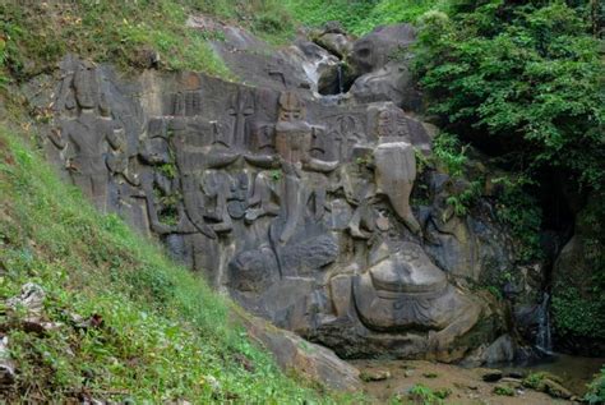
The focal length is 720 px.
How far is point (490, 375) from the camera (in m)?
11.125
